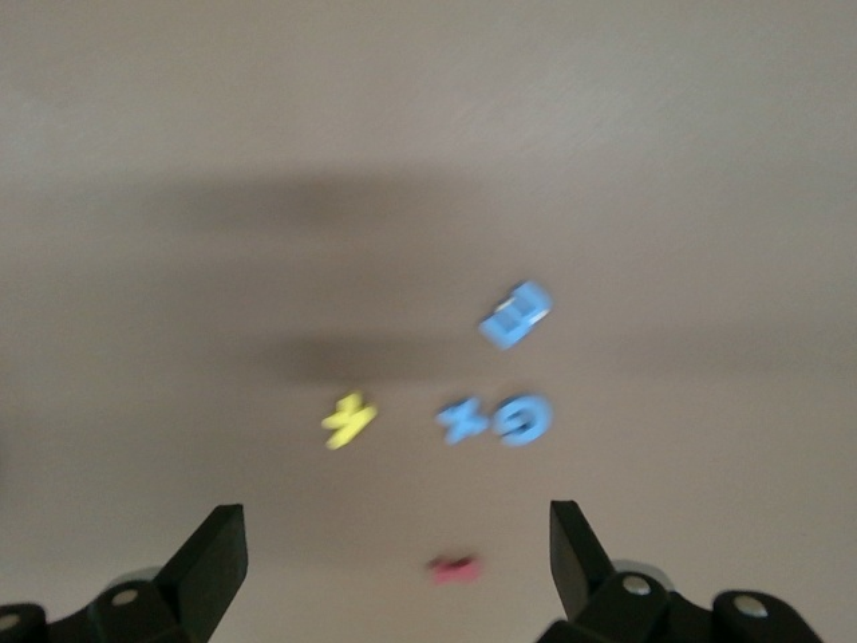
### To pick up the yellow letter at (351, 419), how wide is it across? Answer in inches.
0.9 in

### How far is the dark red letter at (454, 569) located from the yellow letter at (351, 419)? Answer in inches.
5.5 in

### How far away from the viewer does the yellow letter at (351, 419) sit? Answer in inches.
13.1 in

